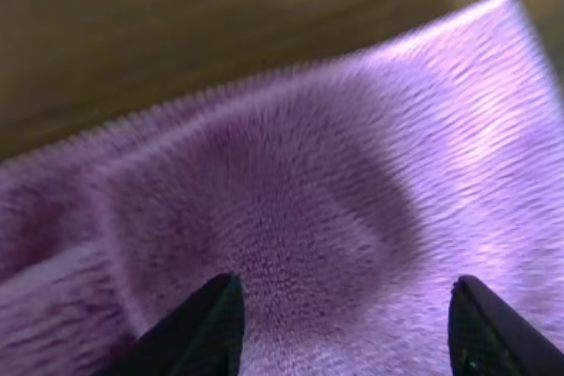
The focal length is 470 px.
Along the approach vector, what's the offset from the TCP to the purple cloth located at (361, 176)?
0.039 meters
